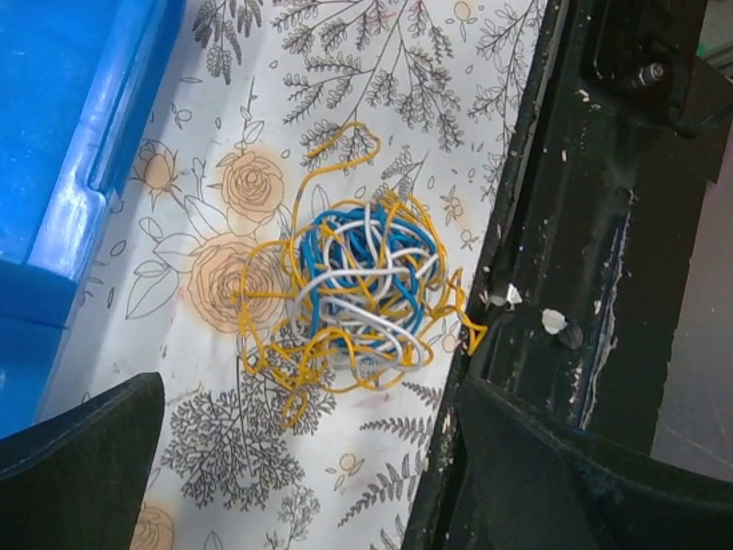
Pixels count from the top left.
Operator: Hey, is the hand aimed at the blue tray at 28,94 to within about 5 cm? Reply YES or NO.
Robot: NO
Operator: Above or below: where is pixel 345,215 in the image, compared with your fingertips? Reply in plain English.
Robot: In the image, pixel 345,215 is above the fingertips.
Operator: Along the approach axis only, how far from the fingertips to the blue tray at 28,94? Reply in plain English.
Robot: The blue tray at 28,94 is 10.0 cm ahead.
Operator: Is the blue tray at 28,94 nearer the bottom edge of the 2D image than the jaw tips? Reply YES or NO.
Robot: NO.
